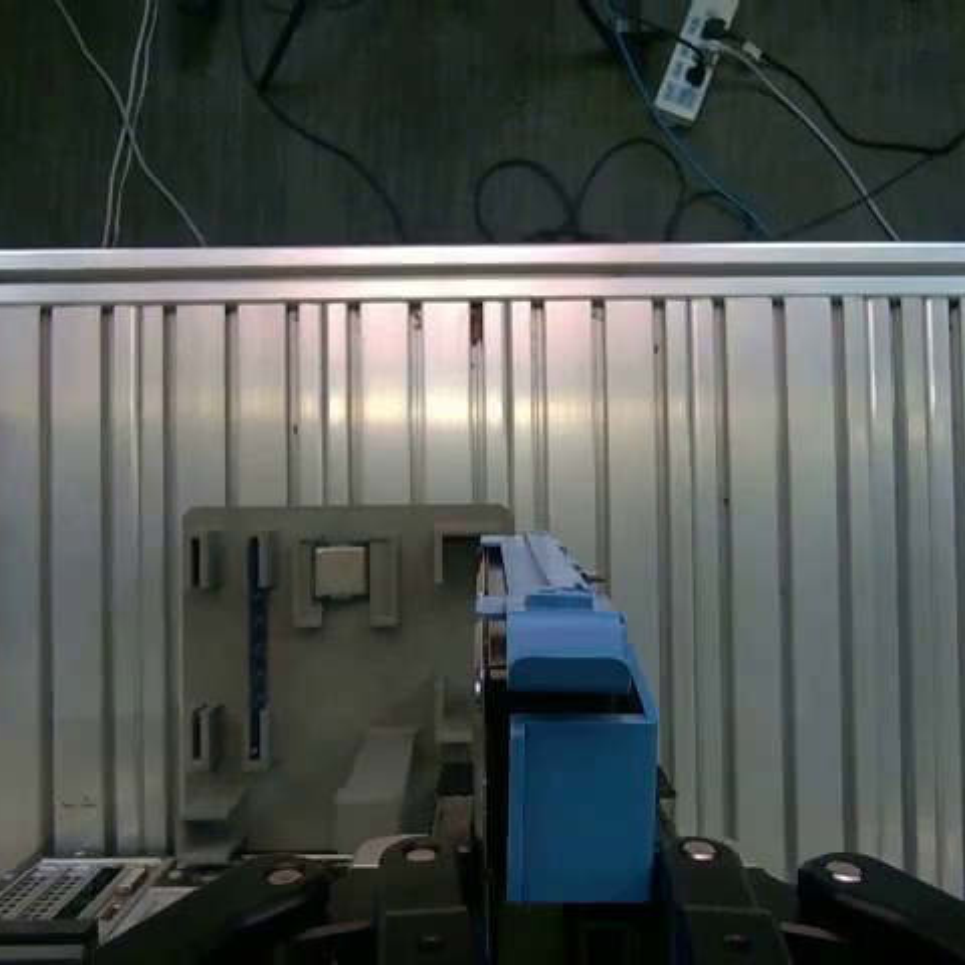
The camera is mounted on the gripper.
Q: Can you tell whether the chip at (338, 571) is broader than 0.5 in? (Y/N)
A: Y
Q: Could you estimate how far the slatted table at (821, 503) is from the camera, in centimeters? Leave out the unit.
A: 52.5
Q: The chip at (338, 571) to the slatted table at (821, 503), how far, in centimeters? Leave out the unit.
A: 31.6
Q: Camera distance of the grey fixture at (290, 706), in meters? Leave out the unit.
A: 0.504
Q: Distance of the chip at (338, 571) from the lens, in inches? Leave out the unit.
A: 19.6
